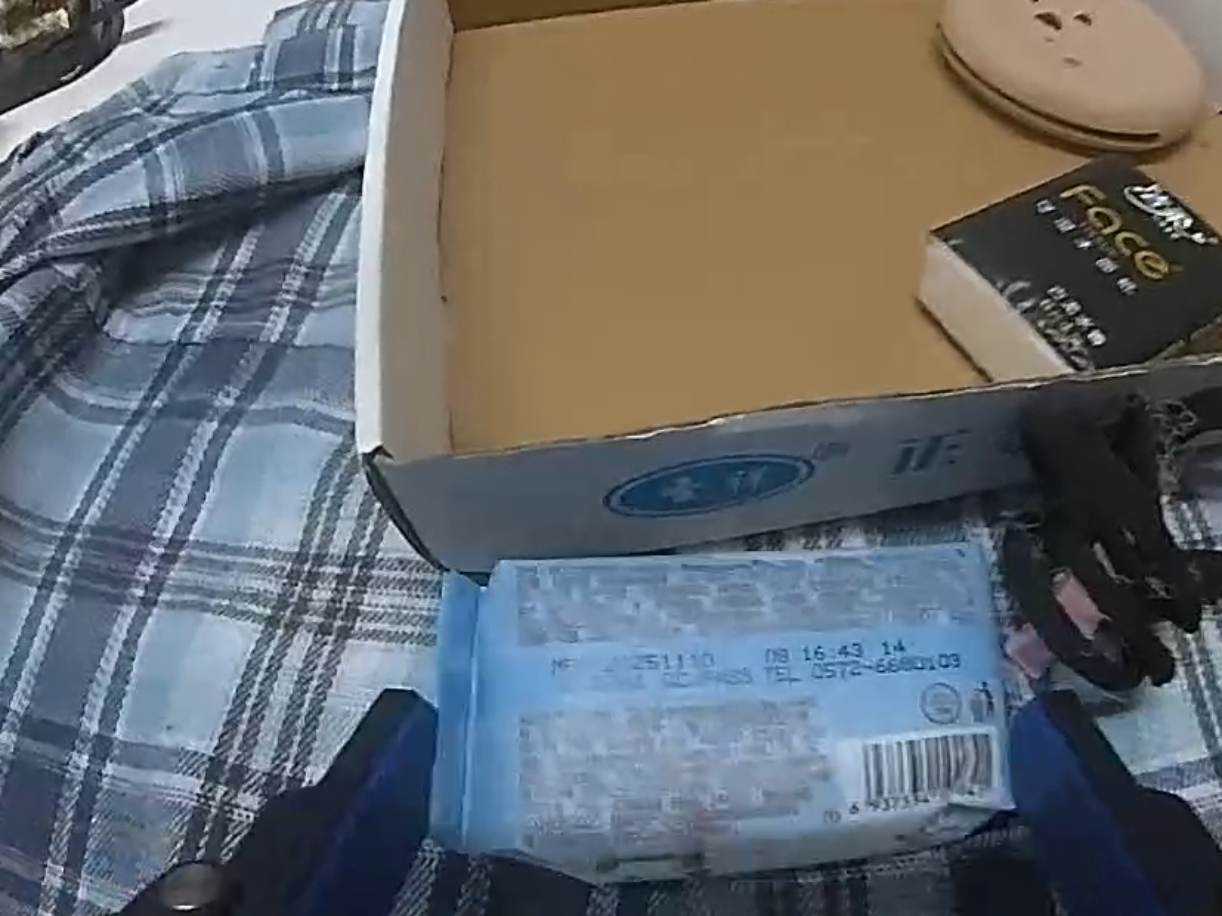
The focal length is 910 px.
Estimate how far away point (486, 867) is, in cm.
12.5
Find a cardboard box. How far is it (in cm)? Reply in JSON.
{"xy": [674, 133], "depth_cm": 21.6}
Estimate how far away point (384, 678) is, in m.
0.142
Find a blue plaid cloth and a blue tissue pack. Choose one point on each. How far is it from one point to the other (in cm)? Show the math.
Blue plaid cloth: pixel (18, 568), depth ≈ 14.7 cm
Blue tissue pack: pixel (741, 706), depth ≈ 11.5 cm
Gap across the image ≈ 15.1 cm
Depth gap = 14.7 - 11.5 = 3.2 cm
Straight-line distance = √(gap across the image² + depth gap²) = √(15.1² + 3.2²) = 15.4 cm
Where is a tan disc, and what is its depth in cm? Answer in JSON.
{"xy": [1069, 46], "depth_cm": 22.5}
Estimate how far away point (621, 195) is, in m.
0.203
